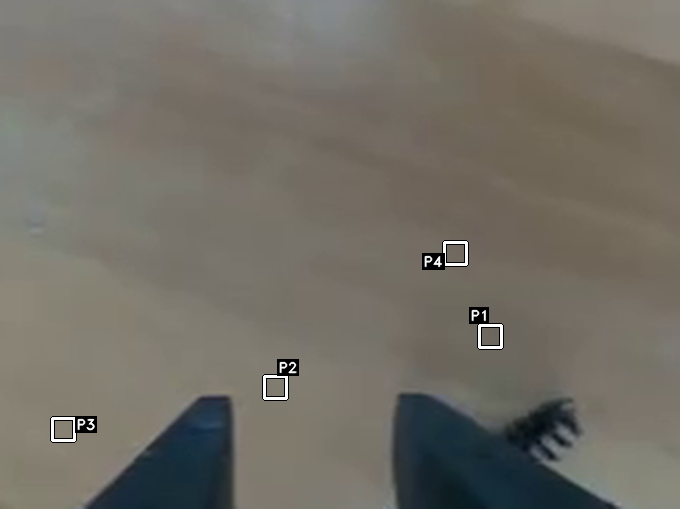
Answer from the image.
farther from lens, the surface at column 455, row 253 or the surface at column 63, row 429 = surface at column 63, row 429
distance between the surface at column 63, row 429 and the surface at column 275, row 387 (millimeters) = 34
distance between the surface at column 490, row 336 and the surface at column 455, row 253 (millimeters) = 11
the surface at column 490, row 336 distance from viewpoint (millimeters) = 109
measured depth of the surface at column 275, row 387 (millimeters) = 117
